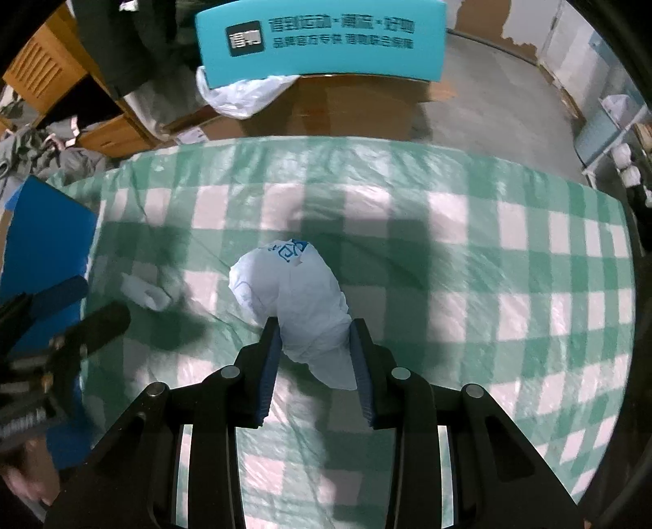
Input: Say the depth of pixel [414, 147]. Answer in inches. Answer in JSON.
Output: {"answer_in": 6.3}
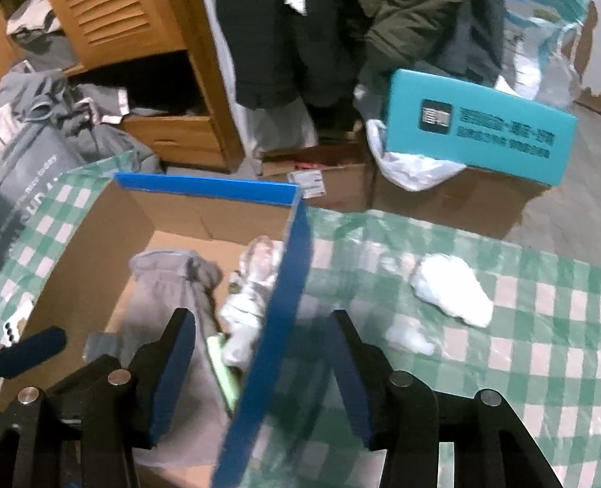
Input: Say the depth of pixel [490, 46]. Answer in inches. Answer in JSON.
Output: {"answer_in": 13.8}
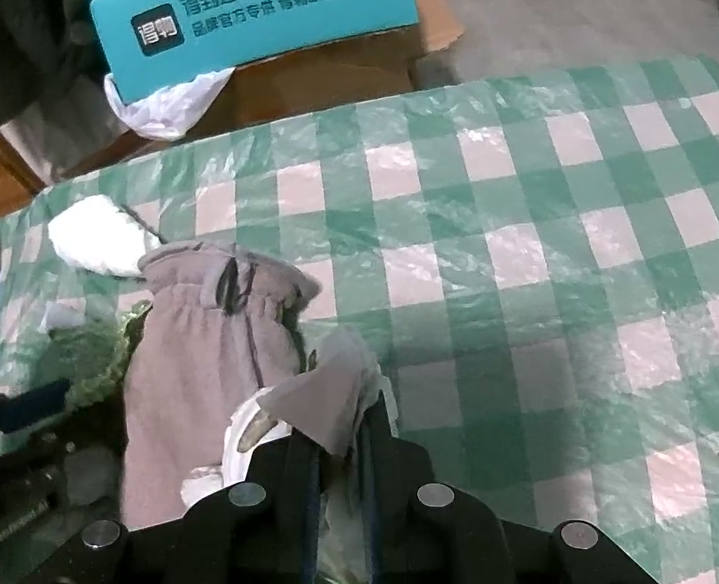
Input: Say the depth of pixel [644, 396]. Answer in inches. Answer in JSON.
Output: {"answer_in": 8.1}
